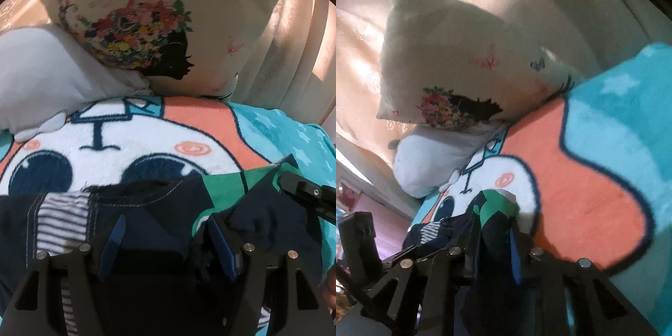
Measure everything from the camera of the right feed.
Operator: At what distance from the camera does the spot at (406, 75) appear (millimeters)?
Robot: Approximately 188 mm
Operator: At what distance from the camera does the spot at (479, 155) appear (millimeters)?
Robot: Approximately 348 mm
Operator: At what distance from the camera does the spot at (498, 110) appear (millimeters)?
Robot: Approximately 278 mm
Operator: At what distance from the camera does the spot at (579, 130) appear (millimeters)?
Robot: Approximately 167 mm
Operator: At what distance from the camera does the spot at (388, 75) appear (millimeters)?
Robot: Approximately 189 mm
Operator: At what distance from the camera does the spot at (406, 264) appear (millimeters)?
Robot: Approximately 59 mm
